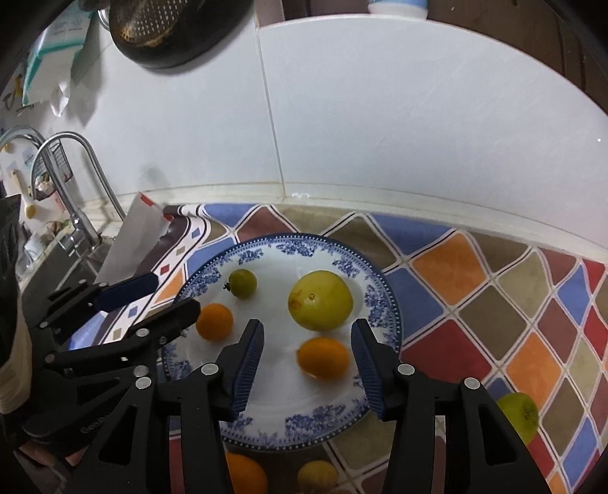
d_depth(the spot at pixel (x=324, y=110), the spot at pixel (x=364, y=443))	6.5 cm
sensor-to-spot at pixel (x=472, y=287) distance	20.1 cm
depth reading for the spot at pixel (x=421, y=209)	22.4 cm
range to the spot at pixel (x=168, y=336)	10.9 cm
